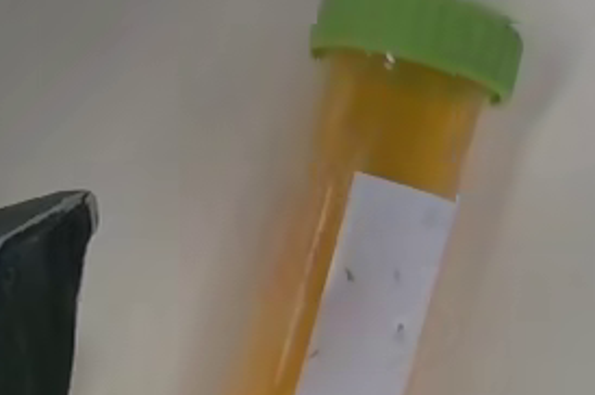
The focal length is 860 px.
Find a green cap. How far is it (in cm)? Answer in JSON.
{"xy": [396, 18], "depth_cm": 14.1}
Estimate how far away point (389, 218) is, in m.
0.143
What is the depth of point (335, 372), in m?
0.141
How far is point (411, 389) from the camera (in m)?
0.157
